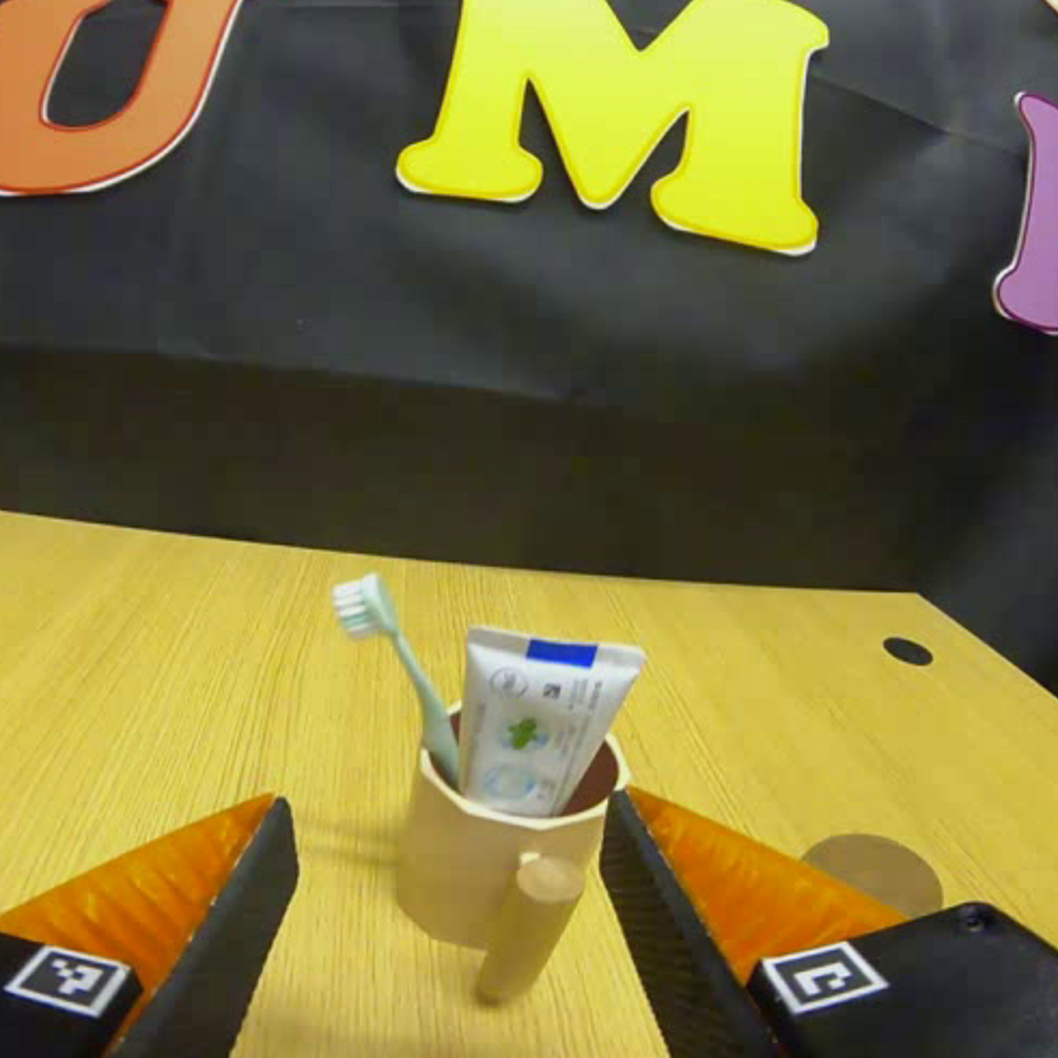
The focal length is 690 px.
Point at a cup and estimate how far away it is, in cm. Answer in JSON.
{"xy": [472, 845], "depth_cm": 19.0}
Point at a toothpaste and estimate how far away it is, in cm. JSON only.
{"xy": [548, 688], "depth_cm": 16.8}
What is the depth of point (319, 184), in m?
0.444
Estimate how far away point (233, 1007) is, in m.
0.082
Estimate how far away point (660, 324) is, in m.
0.486
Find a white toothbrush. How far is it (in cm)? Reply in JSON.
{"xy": [367, 619], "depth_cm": 18.1}
